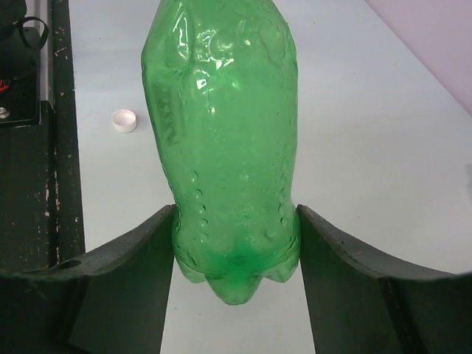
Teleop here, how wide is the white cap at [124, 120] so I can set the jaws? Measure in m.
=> 0.034 m
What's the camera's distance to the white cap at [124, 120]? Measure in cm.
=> 39.6 cm
